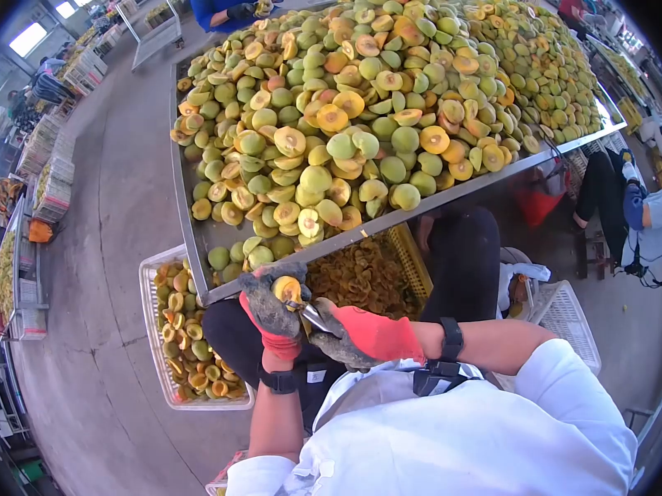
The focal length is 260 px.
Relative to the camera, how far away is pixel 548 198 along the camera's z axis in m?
0.756

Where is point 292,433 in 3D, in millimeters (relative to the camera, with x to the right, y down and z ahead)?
(-55, 274, 300)

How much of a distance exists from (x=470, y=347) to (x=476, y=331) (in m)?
0.025

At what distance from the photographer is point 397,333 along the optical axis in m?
0.276

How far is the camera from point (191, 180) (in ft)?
1.987

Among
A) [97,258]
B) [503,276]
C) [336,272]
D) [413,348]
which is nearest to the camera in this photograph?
[413,348]

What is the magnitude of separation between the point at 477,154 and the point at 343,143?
29.2 cm

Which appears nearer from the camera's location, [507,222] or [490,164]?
[490,164]

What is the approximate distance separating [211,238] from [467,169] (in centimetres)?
62.0

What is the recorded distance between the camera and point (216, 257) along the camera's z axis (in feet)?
1.776

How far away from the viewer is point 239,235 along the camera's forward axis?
56.8 centimetres

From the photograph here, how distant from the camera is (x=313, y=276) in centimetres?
83.5

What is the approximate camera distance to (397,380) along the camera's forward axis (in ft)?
1.081

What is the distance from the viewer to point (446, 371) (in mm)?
253

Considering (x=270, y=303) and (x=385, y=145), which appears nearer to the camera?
(x=270, y=303)

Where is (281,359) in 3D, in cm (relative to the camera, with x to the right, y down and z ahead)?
(-6.6, 14.8, 31.1)

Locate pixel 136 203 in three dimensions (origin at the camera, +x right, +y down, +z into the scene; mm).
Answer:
(-1019, -250, 1041)

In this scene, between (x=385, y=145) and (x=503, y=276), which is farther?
(x=503, y=276)

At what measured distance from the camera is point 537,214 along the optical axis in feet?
2.834

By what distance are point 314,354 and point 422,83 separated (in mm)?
582

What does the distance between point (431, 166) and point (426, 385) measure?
1.383 feet

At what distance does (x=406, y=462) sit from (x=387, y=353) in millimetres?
131

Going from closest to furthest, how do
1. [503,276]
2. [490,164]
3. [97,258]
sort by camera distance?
[490,164] → [503,276] → [97,258]
